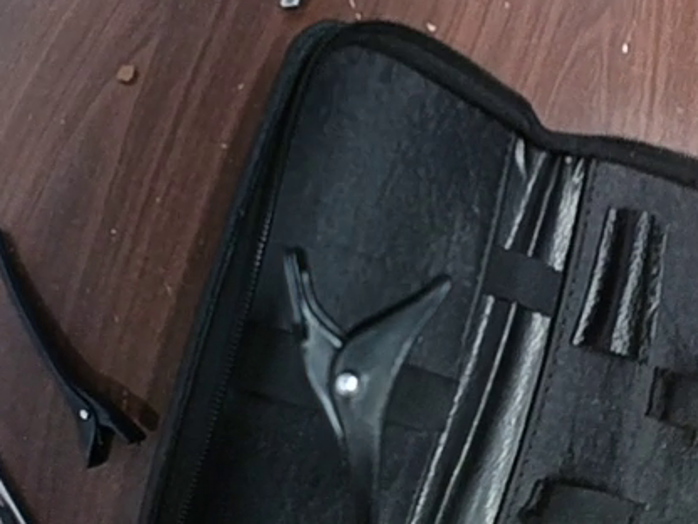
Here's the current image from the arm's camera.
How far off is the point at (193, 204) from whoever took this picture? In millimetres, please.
215 millimetres
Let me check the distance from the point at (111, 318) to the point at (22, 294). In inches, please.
1.7 inches
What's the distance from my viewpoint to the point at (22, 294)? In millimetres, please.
210 millimetres
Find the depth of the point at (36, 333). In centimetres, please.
20.2 centimetres
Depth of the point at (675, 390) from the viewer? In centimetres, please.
17.2 centimetres
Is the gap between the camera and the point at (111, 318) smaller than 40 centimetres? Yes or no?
yes
